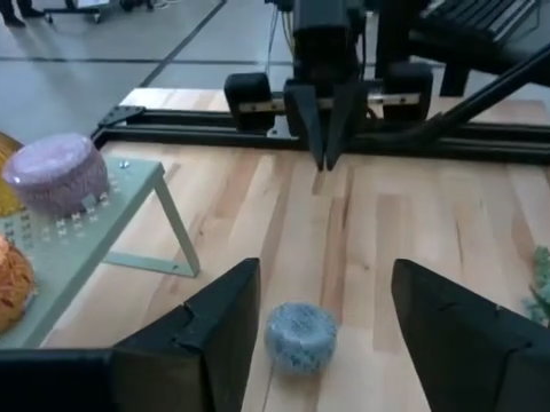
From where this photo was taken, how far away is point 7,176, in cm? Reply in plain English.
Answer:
The estimated depth of point 7,176 from the camera is 25.9 cm.
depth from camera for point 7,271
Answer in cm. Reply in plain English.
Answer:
Point 7,271 is at a depth of 20.9 cm.
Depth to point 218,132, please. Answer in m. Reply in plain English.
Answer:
The range from the camera to point 218,132 is 0.610 m.
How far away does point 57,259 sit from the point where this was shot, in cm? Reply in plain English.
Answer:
The camera is separated from point 57,259 by 26.1 cm.
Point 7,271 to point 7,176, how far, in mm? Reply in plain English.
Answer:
The distance of point 7,271 from point 7,176 is about 83 mm.
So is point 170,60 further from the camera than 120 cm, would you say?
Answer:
yes
